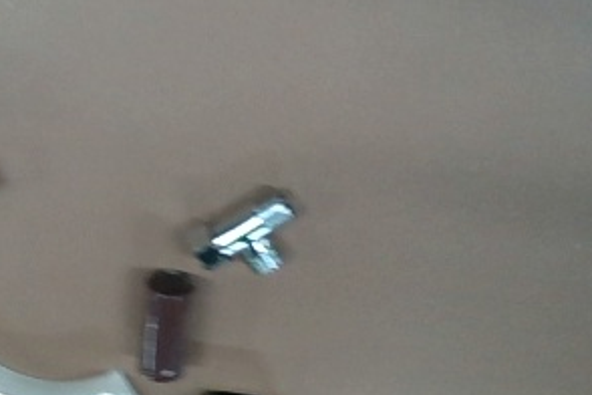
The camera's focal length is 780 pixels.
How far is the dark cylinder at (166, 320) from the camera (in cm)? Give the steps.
Actual size ≈ 6.6 cm
Endpoints: (161, 380), (172, 270)
Size in pixels = √((172 − 161)² + (380 − 270)²) = 111 px
Depth = focal length × actual size / size in pixels = 780 × 6.6 / 111 = 46.4 cm
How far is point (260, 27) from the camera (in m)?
0.408
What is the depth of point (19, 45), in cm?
42.3
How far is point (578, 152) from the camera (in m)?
0.418
